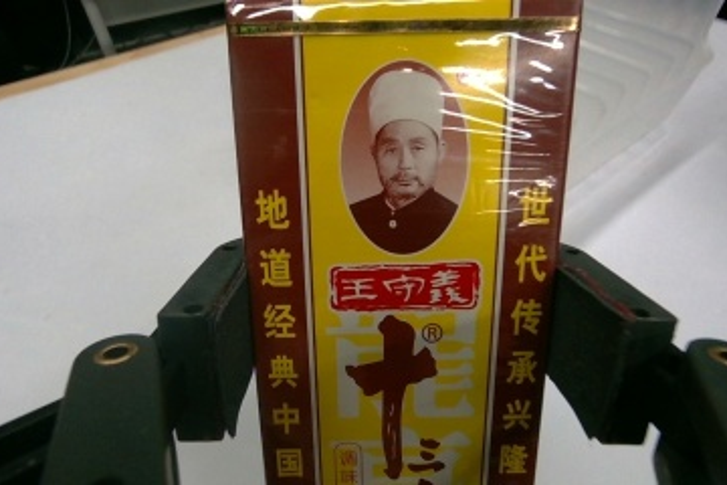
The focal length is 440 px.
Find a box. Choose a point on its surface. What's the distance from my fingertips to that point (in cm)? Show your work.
Where the fingertips would meet: at (391, 271), depth ≈ 11.4 cm
Box: at (400, 253), depth ≈ 7.5 cm
Forward = object depth − fingertip depth = 7.5 − 11.4 = -3.9 cm
Right of the fingertips ≈ -0.2 cm
Down from the fingertips ≈ -0.6 cm
Straight-line distance = √(forward² + right² + down²) = √((-3.9)² + (-0.2)² + (-0.6)²) = 4.0 cm
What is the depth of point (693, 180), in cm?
27.9
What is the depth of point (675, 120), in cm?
32.4
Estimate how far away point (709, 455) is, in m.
0.049
